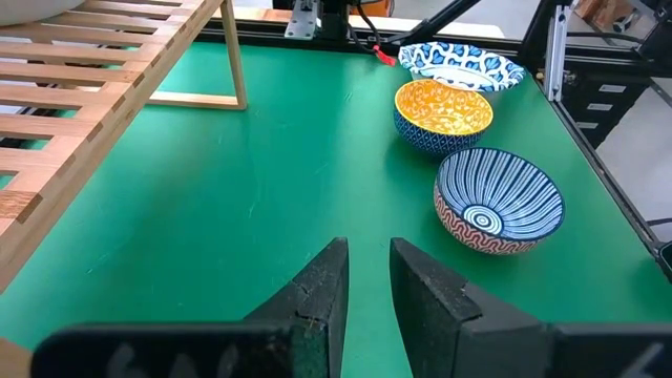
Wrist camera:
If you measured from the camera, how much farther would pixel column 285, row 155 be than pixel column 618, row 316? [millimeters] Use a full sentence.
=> The distance from the camera to pixel column 285, row 155 exceeds that to pixel column 618, row 316 by 115 millimetres.
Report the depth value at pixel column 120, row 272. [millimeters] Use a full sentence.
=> Pixel column 120, row 272 appears at a camera distance of 306 millimetres.
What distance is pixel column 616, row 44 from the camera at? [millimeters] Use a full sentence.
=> In this image, the depth of pixel column 616, row 44 is roughly 697 millimetres.
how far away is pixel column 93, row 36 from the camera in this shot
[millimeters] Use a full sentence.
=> The z-distance from the camera to pixel column 93, row 36 is 249 millimetres.
